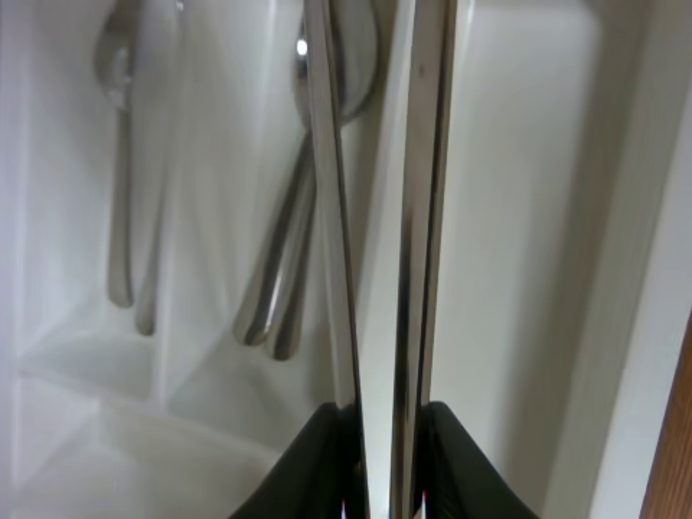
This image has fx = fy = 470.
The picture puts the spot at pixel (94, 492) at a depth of 30.4 cm.
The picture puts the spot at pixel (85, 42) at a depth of 28.4 cm.
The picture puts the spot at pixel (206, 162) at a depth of 26.2 cm.
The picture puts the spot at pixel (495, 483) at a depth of 6.0 cm.
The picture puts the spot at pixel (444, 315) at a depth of 22.4 cm.
